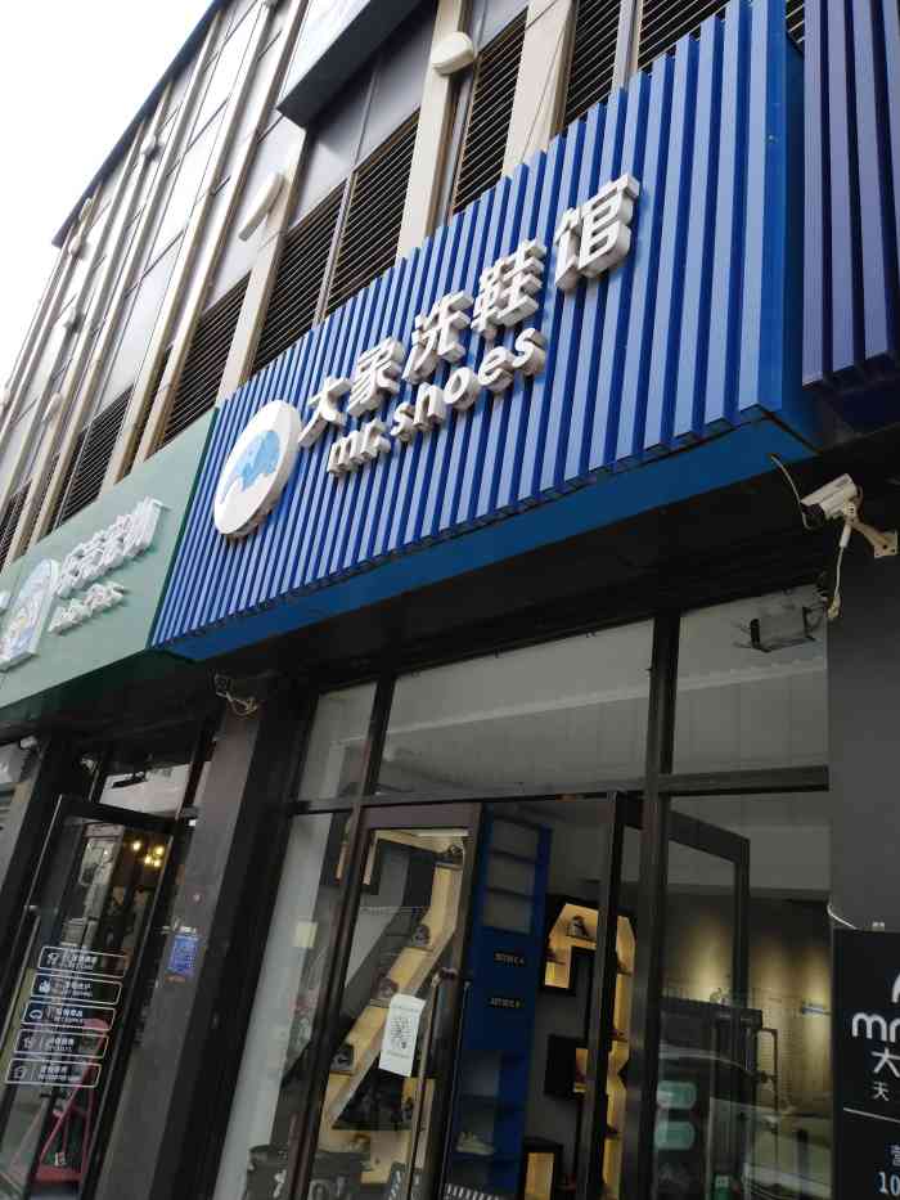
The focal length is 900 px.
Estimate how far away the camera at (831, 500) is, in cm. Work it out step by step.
Edges: (808, 513), (857, 484)
Physical span ≈ 17.2 cm
Apparent span = √((857 − 808)² + (513 − 484)²) = 57 px
Distance from the camera = focal length × physical span ÷ apparent span = 900 × 17.2 ÷ 57 = 271.6 cm
